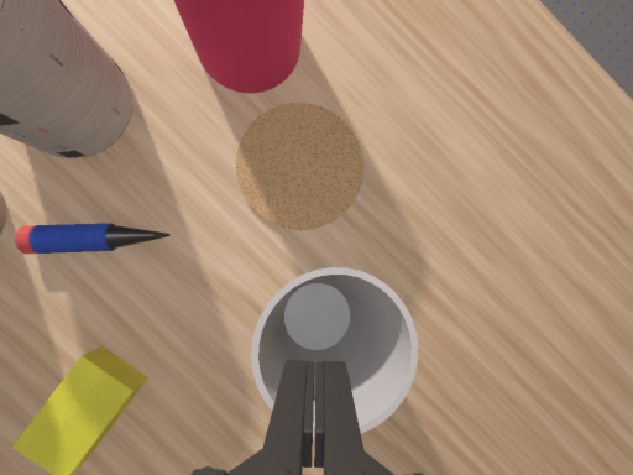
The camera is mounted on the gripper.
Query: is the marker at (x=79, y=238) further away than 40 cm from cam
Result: Nope.
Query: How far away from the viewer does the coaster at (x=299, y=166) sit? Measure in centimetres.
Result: ~23.2 cm.
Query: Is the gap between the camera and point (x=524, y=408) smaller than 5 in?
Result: Nope.
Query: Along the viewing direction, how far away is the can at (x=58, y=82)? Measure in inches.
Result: ~6.2 in.
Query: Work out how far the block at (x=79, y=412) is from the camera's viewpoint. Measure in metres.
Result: ~0.194 m.
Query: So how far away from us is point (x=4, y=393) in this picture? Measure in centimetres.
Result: ~21.1 cm.
